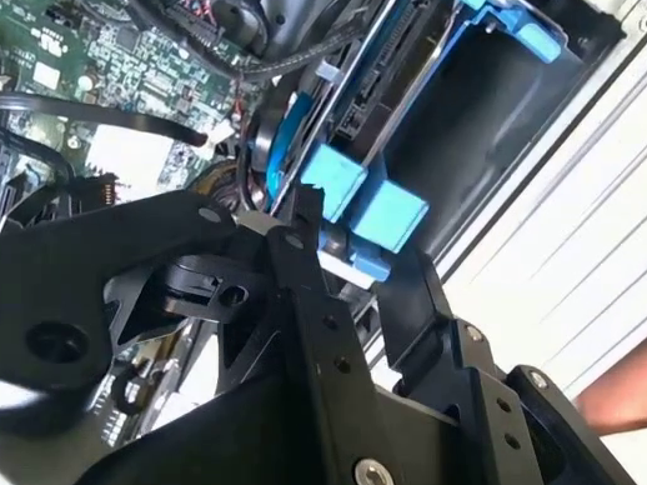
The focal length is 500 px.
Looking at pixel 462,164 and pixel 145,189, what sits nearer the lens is pixel 462,164.
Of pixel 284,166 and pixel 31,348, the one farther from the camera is pixel 284,166.
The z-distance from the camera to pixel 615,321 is 16.4 inches.
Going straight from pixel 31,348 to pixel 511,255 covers 14.7 inches.
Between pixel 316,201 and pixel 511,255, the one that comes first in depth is pixel 316,201.
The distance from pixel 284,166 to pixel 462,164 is 3.2 inches.
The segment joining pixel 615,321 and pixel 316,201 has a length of 15.2 inches.
